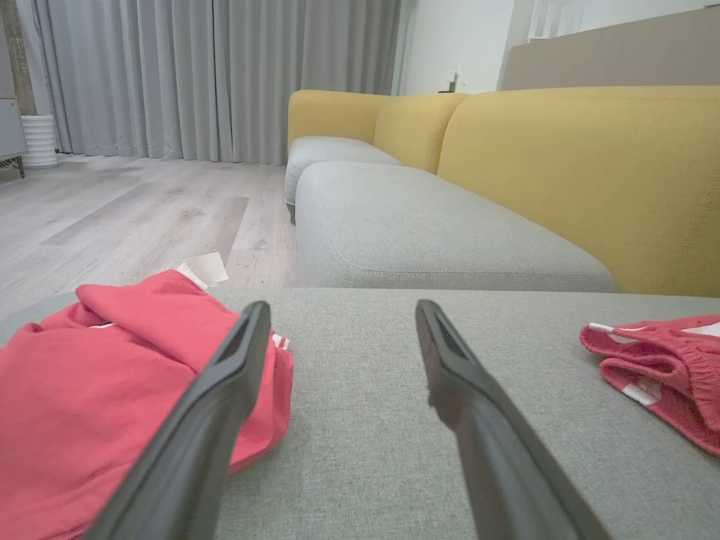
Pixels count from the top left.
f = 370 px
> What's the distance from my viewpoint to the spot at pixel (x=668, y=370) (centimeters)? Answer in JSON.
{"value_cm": 25.7}
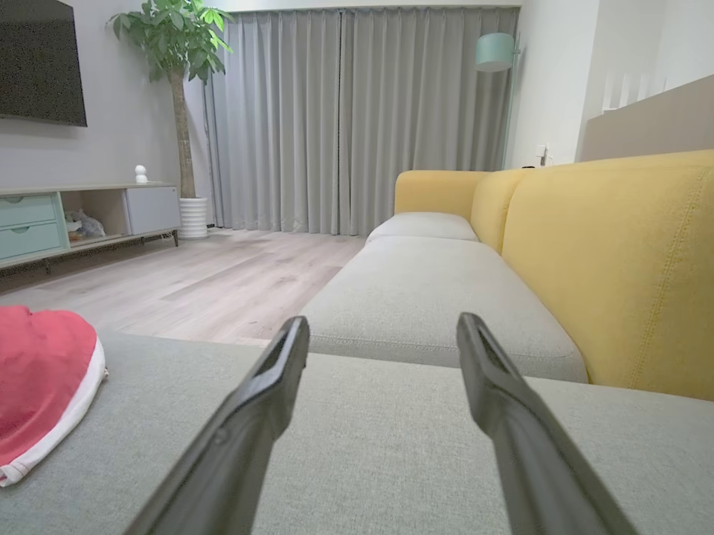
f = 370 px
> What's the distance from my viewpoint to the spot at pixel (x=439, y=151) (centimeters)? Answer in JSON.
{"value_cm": 360.9}
